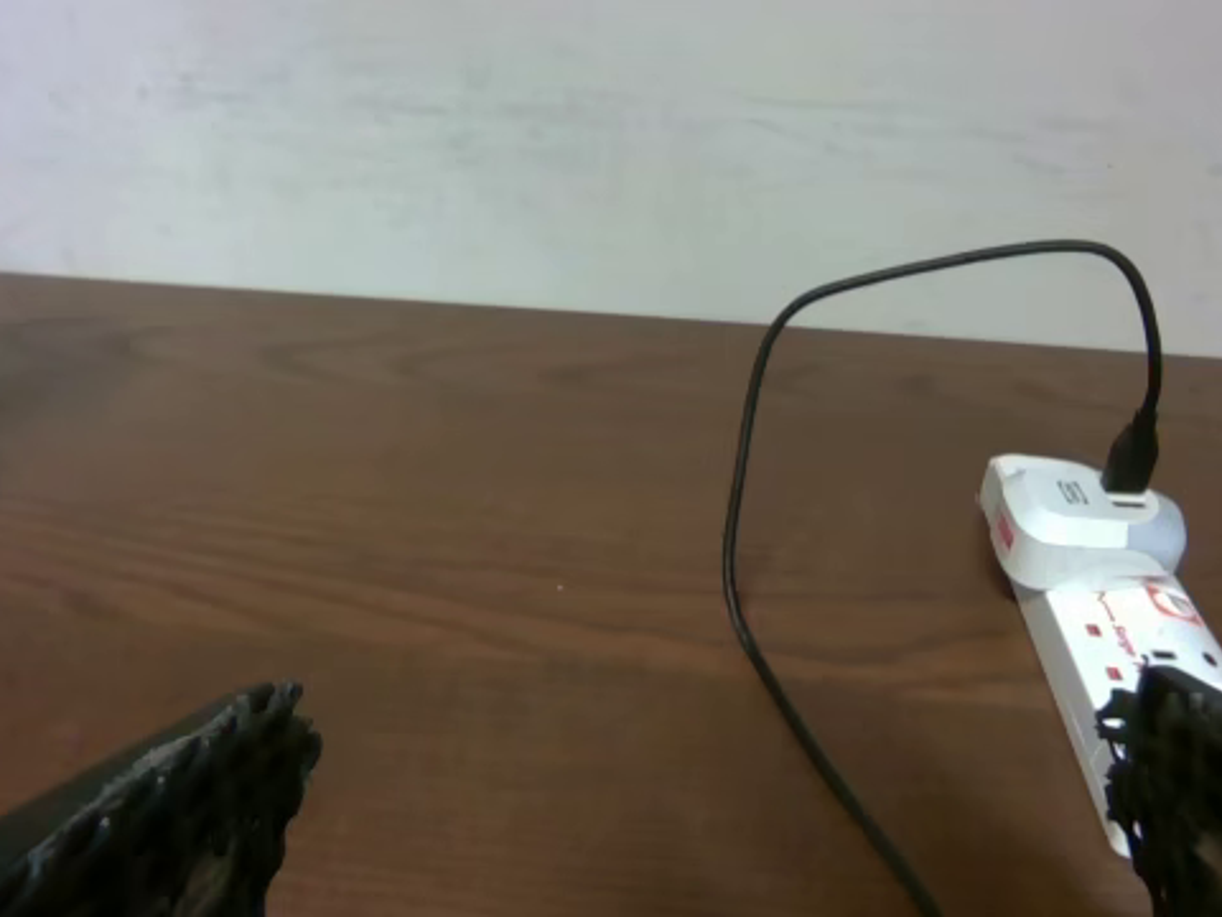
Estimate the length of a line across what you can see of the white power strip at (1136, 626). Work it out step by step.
True size ≈ 6.1 cm
Edges: (1042, 664), (1193, 604)
Apparent size = √((1193 − 1042)² + (664 − 604)²) = 162 px
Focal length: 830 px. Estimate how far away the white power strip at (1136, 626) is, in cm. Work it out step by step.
Distance from the camera = focal length × true size / apparent size = 830 × 6.1 / 162 = 31.3 cm
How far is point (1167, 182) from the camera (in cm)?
54.7
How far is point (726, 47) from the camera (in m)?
0.526
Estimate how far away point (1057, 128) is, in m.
0.536
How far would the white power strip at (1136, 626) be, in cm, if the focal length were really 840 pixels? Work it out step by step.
Distance from the camera = focal length × true size / apparent size = 840 × 6.1 / 162 = 31.6 cm
